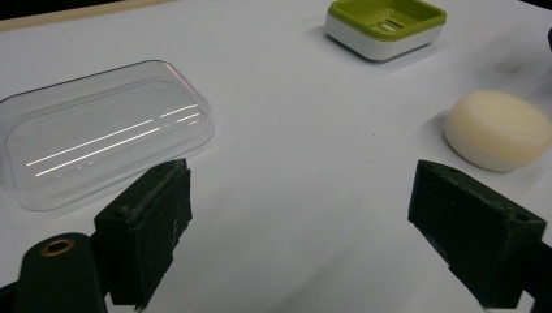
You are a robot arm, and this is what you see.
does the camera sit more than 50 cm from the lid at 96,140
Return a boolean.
False
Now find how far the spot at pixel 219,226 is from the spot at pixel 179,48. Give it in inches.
About 8.4 in apart.
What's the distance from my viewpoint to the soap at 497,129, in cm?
Close to 19.9 cm.
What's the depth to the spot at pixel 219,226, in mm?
Close to 173 mm.
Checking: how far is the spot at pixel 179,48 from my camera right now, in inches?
Its depth is about 11.8 in.
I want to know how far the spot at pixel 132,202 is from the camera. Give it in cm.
It's about 6.8 cm away.
